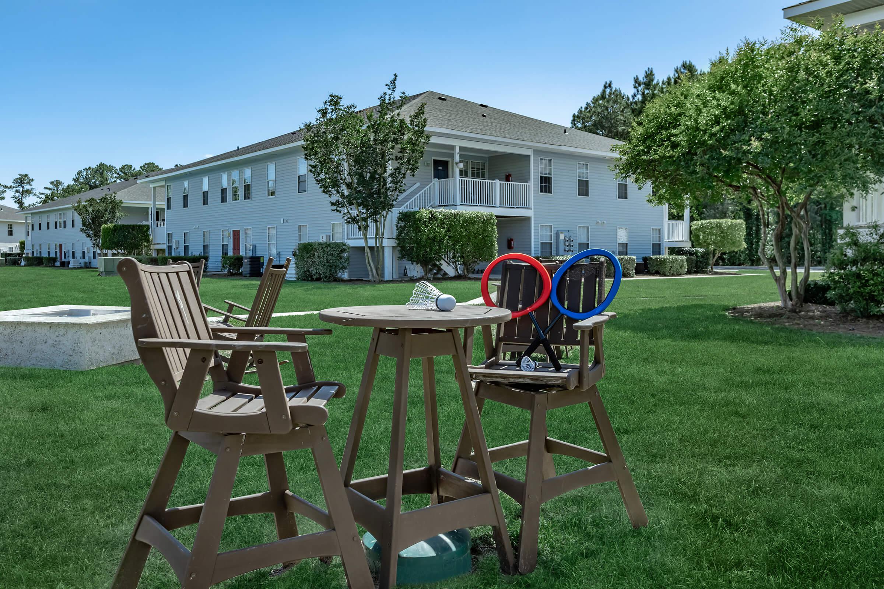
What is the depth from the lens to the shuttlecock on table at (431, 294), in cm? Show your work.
Edge pixels: (408, 302), (456, 305)
Real size across the view: about 22.8 cm
Apparent size = sqrt((456 - 408)^2 + (305 - 302)^2) = 48 px
Focal length: about 650 px
Depth = focal length * real size / apparent size = 650 * 22.8 / 48 = 308.8 cm
